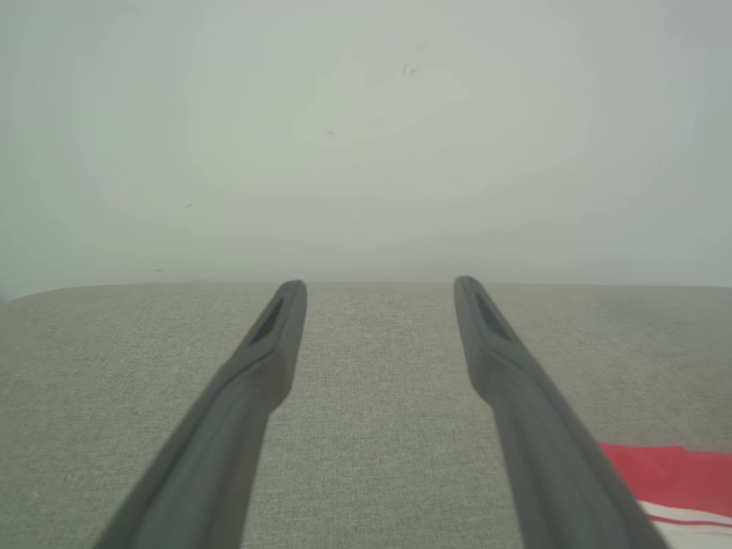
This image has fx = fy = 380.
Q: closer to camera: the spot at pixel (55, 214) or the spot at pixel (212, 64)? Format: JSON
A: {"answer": "spot at pixel (212, 64)"}
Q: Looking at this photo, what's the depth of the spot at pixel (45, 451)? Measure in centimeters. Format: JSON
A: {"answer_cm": 25.7}
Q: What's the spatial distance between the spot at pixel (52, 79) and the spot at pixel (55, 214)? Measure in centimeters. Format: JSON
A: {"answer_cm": 19.4}
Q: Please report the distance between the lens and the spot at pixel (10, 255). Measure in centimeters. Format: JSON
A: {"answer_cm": 61.0}
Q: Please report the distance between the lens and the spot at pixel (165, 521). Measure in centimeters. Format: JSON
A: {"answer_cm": 5.4}
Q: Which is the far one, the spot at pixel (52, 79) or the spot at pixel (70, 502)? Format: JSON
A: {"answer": "spot at pixel (52, 79)"}
